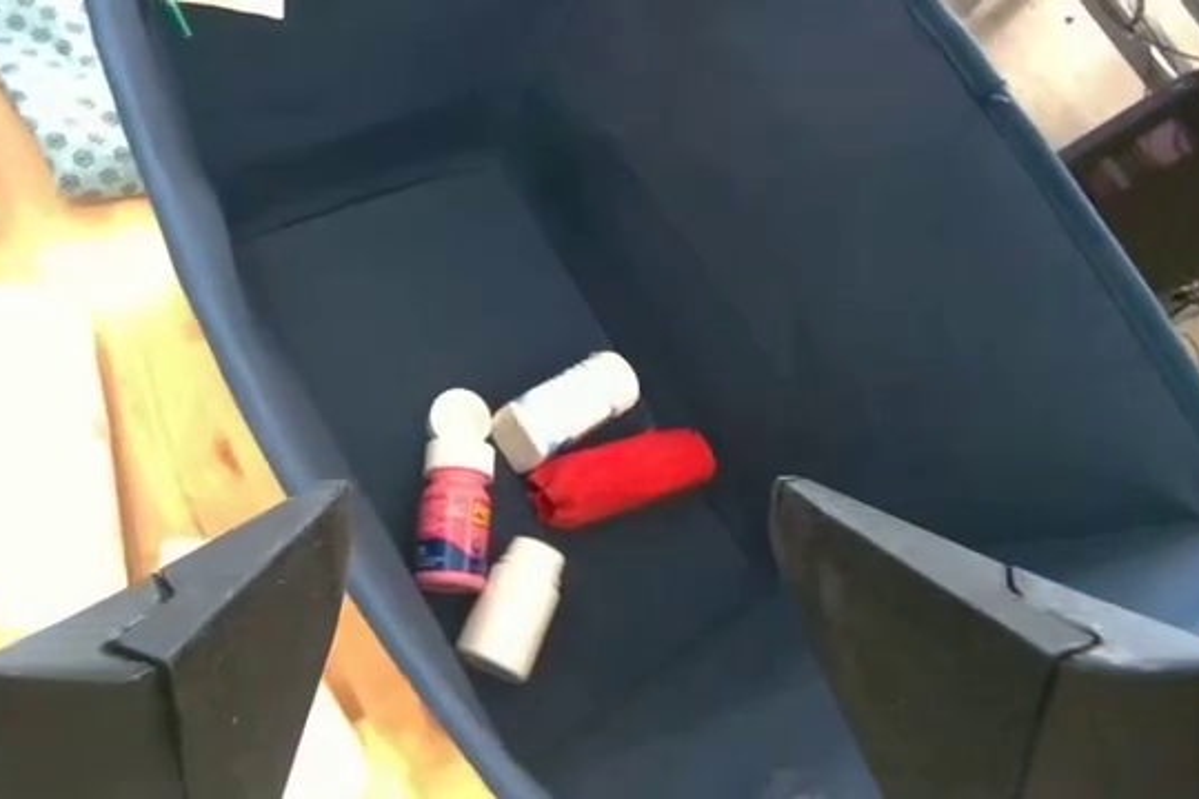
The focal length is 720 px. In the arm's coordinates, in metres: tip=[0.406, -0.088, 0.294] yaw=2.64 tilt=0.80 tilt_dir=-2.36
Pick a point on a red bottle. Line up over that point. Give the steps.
Red bottle: pixel (625, 478)
Where the gripper would land: (372, 651)
Gap right in the picture ≈ 0.132 m
Gap up in the picture ≈ 0.095 m
Picture right, in the arm's axes = (cos(yaw), sin(yaw)) = (cos(2.64), sin(2.64)) = (-0.877, 0.481)
Picture up, in the arm's axes = (-sin(yaw), cos(yaw)) = (-0.481, -0.877)
Move = gap right · picture right + gap up · picture up = 0.132 · (-0.877, 0.481) + 0.095 · (-0.481, -0.877) = (-0.161, -0.020) m
Goal = tip + move = (0.406, -0.088) + (-0.161, -0.020) = (0.245, -0.108) m
Length of the move = √((-0.161)² + (-0.020)²) = 0.162 m
Lined up before the move (within 0.02 m)? 0.162 ≥ 0.02, so no
